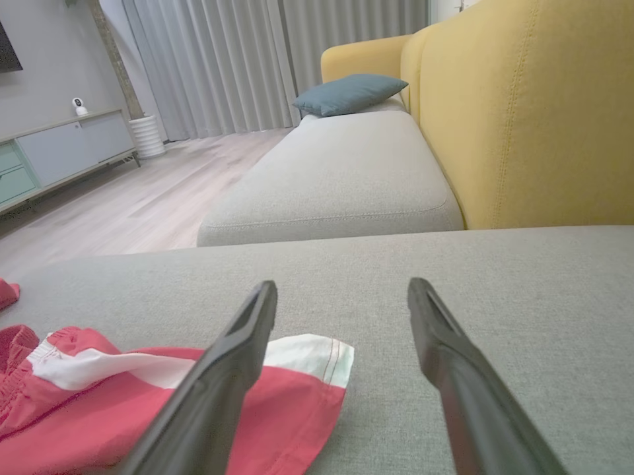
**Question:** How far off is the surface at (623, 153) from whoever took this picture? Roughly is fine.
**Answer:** 43 cm

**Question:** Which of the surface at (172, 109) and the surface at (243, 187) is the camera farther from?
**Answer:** the surface at (172, 109)

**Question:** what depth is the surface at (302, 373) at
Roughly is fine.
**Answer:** 20 cm

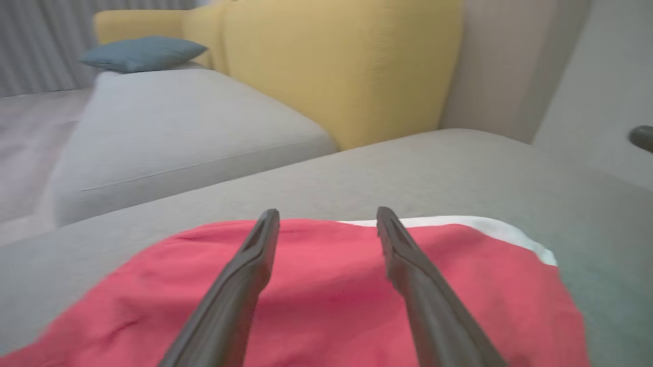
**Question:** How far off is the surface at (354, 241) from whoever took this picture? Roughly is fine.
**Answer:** 19 cm

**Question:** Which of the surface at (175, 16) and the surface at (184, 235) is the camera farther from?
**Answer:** the surface at (175, 16)

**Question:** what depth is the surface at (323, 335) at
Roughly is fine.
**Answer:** 14 cm

